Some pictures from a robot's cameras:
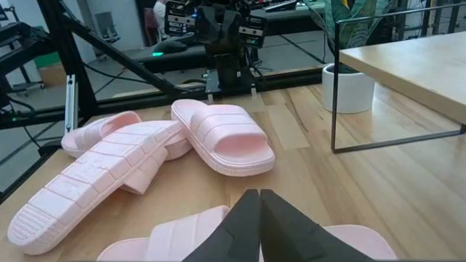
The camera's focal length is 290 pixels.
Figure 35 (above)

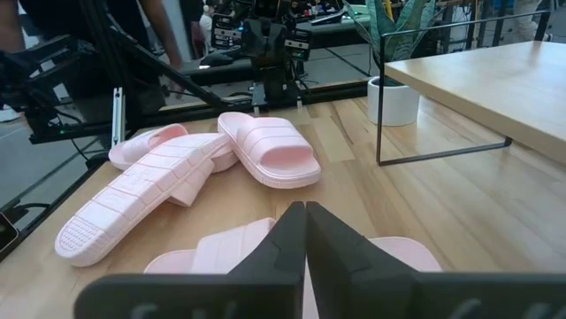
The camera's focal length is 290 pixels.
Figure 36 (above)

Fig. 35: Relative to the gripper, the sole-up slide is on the left.
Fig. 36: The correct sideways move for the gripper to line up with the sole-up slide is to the left.
